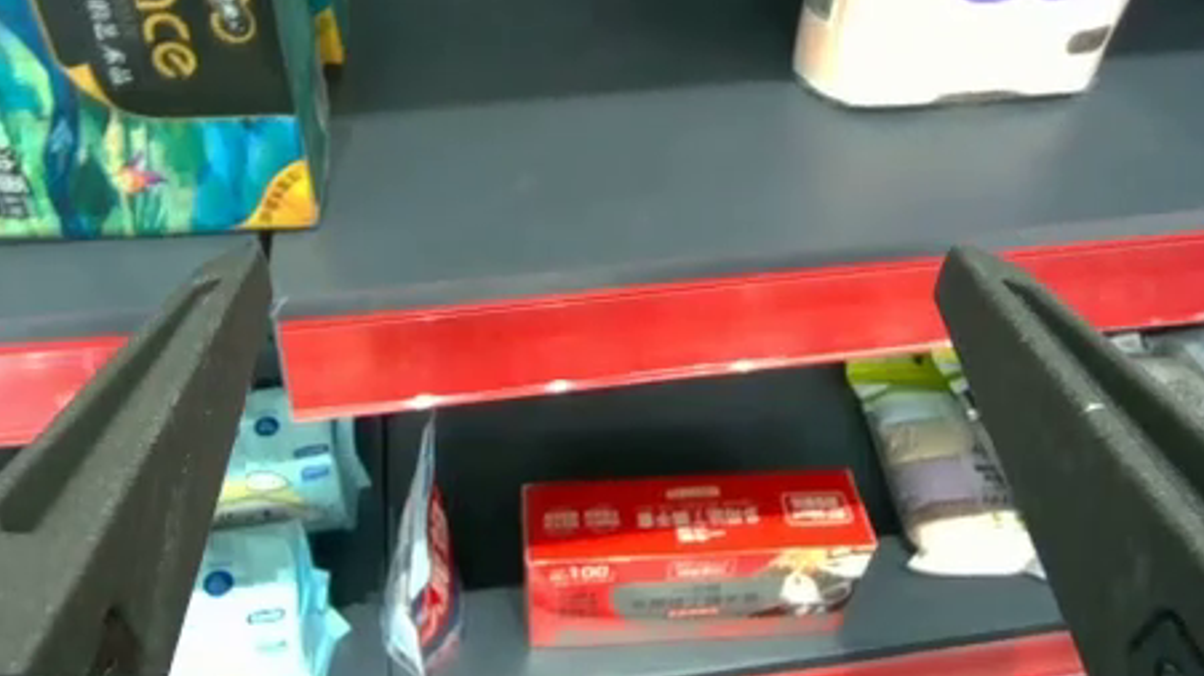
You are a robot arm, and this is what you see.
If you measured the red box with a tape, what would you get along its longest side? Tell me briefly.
It measures roughly 23.9 centimeters.
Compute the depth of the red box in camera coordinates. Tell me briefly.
It's 59.4 centimeters away.
